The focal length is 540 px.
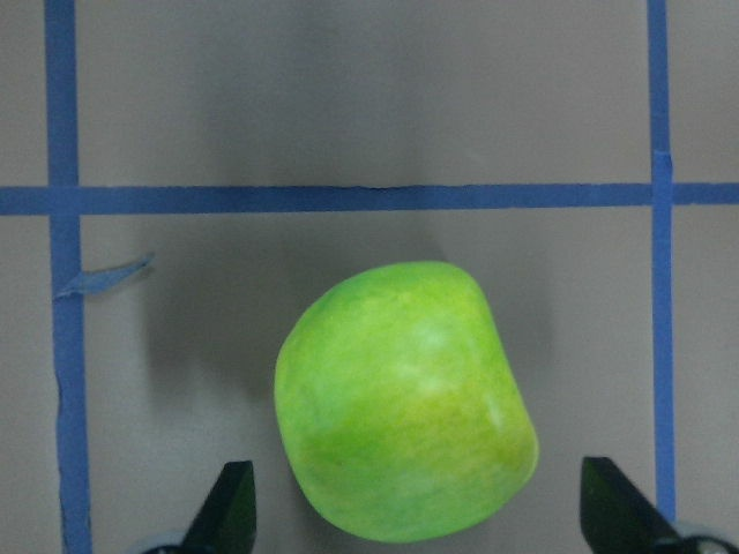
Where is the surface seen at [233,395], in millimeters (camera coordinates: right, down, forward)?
(-50, 42, 194)

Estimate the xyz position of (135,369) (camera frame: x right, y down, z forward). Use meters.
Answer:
(-0.083, 0.032, 0.187)

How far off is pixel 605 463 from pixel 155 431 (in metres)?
0.146

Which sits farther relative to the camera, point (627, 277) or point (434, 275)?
point (627, 277)

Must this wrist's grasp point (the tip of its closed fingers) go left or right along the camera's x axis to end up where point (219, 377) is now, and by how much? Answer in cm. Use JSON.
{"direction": "left", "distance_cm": 6.7}

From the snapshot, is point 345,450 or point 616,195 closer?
point 345,450

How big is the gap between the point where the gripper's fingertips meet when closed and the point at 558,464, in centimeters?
9.1

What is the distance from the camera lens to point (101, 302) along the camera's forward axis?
0.184 m

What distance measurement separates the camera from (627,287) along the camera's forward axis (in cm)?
22.7

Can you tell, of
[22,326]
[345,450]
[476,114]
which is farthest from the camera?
[476,114]

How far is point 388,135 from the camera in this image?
203 mm

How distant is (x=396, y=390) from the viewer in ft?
0.441

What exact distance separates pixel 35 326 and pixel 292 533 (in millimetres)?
117

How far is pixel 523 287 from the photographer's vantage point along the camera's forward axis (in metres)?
0.217

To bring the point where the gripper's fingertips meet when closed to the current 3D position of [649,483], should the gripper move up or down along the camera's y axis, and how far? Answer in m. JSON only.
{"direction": "down", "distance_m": 0.031}

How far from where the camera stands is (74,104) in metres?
0.181

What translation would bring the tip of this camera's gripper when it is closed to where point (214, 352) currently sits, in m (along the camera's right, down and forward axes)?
(-0.069, -0.031, 0.032)

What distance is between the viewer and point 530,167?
0.215 m

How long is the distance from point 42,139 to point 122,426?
10.1cm

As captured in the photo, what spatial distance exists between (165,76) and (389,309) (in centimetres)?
11.9

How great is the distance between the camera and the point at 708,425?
0.777 ft

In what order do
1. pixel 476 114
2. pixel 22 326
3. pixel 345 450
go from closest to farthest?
pixel 345 450 < pixel 22 326 < pixel 476 114

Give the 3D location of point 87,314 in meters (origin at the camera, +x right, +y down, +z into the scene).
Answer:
(-0.098, 0.012, 0.183)

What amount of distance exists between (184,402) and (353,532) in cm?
7.9

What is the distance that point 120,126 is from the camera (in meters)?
0.184

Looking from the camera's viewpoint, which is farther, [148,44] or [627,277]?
[627,277]

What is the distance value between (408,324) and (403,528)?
0.055m
